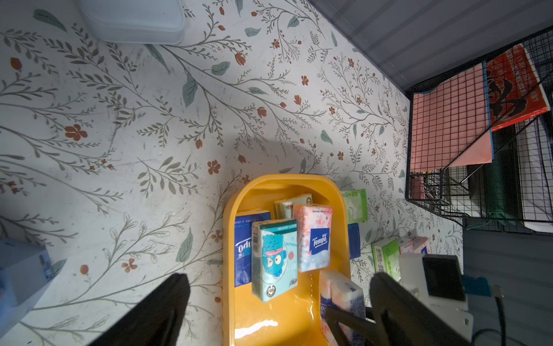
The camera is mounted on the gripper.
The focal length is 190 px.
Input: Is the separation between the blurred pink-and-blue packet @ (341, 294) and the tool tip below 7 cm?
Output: No
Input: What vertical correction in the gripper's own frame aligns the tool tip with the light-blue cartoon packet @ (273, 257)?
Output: 78 mm down
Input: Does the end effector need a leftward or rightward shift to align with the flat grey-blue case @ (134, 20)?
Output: Left
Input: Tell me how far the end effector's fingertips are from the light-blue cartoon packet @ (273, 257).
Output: ~113 mm
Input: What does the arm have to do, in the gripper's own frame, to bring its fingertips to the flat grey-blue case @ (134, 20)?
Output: 134 mm left, 126 mm up, 162 mm forward
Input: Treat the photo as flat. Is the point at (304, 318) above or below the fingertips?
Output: Below
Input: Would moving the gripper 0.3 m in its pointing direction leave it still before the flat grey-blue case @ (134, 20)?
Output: No
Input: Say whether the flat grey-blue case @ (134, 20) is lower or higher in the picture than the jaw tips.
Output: Higher
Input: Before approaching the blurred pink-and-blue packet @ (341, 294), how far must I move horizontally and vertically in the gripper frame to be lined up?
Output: 75 mm right, 127 mm down
